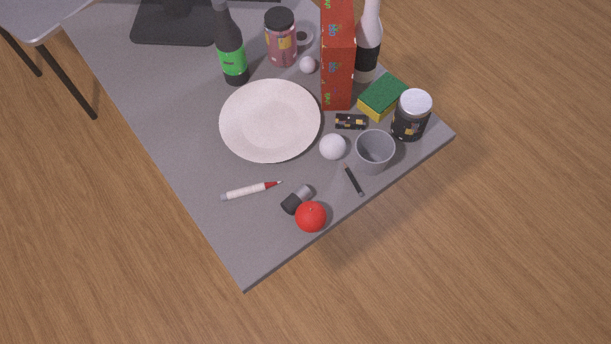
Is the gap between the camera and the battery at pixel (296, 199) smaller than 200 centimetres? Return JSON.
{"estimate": true}
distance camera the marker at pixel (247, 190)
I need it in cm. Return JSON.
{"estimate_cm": 91}
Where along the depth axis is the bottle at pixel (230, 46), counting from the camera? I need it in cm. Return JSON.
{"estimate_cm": 93}
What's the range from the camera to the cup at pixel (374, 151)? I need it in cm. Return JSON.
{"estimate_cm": 95}
